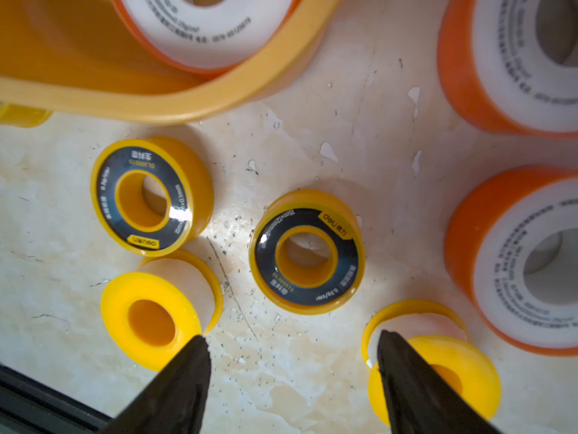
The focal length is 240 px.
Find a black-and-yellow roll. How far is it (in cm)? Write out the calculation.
Position in the image: (152, 234)
Endpoints: (103, 224), (199, 159)
Apparent size = √((199 - 103)² + (224 - 159)²) = 116 px
True size ≈ 5.8 cm
Depth = focal length × true size / apparent size = 240 × 5.8 / 116 = 12.0 cm
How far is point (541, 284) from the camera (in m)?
0.11
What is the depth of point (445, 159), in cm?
11.2
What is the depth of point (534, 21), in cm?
7.7
